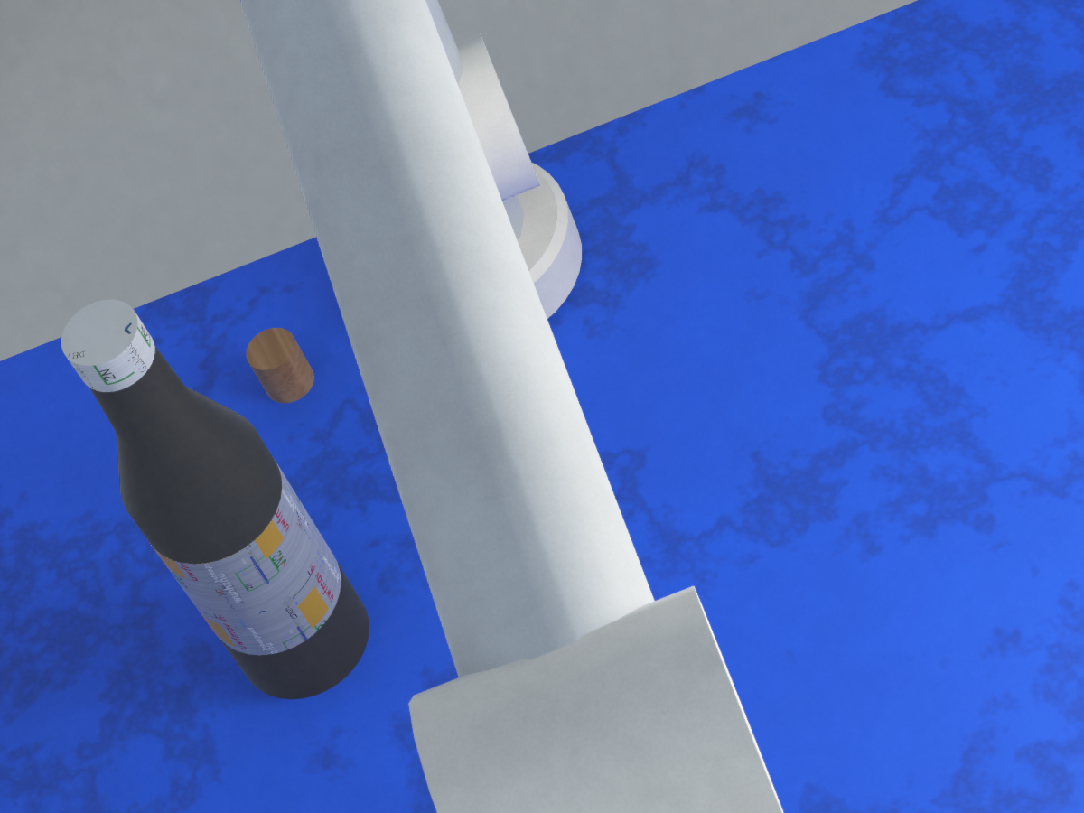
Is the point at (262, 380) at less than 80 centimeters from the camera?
No
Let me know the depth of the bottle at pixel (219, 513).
Roughly 98.1 centimeters
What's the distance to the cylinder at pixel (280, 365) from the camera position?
Roughly 116.6 centimeters
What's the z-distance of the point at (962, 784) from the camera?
Roughly 99.1 centimeters
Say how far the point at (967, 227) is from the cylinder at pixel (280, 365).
Roughly 32.0 centimeters
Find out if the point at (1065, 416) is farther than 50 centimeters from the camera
Yes
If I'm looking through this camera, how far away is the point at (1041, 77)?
Roughly 118.4 centimeters
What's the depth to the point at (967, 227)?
Roughly 114.5 centimeters
